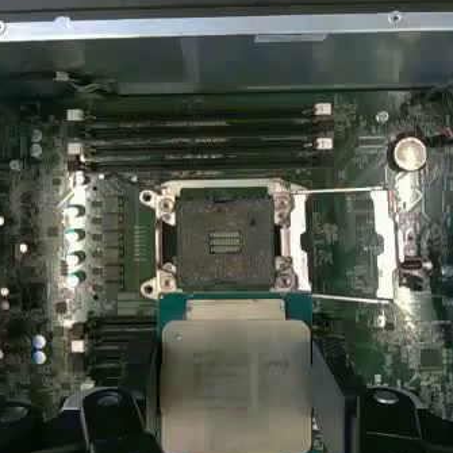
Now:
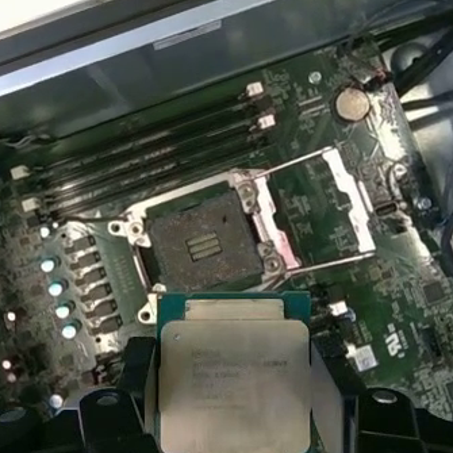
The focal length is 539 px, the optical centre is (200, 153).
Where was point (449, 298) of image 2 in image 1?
[442, 368]
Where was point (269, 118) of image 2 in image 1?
[328, 141]
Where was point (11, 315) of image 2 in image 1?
[23, 247]
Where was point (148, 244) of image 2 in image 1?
[172, 222]
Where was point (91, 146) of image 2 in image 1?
[148, 113]
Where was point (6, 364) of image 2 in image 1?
[3, 291]
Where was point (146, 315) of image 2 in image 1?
[149, 289]
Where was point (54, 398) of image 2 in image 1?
[38, 338]
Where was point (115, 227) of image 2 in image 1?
[147, 197]
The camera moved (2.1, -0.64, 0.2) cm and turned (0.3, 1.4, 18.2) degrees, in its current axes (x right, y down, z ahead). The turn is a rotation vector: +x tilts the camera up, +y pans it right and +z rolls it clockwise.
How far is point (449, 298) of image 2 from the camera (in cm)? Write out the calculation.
Same point in image 1: (442, 368)
Lens distortion: small
Corrected for the turn = (442, 368) rotated by (-0.3, -1.4, -18.2) degrees = (482, 285)
Shift in x = 482 - 449 = 33 px
Pixels from centre = 482 - 200 = 282 px
Depth = (focal length * move right - pixels from centre * move ahead) / shift = (539 * 2.1 - 282 * 0.2) / 33 = (1131.9 - 56.4) / 33 = 1075.5 / 33 = 32.6 cm
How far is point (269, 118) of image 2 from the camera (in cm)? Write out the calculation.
Same point in image 1: (328, 141)
Lens distortion: small
Corrected for the turn = (328, 141) rotated by (-0.3, -1.4, -18.2) degrees = (305, 107)
Shift in x = 305 - 269 = 36 px
Pixels from centre = 305 - 200 = 105 px
Depth = (focal length * move right - pixels from centre * move ahead) / shift = (539 * 2.1 - 105 * 0.2) / 36 = (1131.9 - 21) / 36 = 1110.9 / 36 = 30.9 cm
